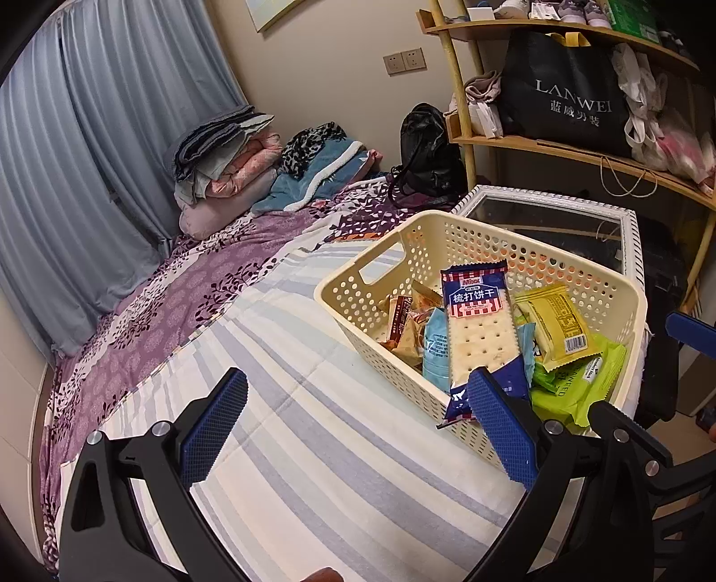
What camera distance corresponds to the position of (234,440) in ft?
0.952

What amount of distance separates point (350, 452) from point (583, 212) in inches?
23.77

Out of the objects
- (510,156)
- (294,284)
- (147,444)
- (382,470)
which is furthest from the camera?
(510,156)

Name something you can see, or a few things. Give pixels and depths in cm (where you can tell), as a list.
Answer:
- striped bedspread [313,470]: 23.8 cm
- small brown wrappers [402,322]
- long cracker pack [481,331]: 15.9 cm

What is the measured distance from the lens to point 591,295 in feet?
0.649

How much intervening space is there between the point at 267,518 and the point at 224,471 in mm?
89

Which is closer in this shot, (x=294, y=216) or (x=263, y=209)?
(x=294, y=216)

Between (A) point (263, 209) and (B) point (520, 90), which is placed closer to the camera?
(B) point (520, 90)

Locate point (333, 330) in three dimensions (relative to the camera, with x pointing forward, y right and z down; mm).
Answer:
(384, -30, 51)

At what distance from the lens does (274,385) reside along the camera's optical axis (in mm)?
342

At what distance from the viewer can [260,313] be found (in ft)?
1.663

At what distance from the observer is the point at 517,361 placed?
0.134 meters

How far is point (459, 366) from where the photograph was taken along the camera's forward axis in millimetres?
149

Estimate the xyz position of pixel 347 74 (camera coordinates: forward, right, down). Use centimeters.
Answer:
(92.2, -3.2, -95.5)

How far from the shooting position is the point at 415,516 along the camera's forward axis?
0.175m

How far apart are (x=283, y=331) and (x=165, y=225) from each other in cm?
133.4

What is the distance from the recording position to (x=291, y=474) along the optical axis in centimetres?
23.9

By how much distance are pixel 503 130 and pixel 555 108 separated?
18.5cm
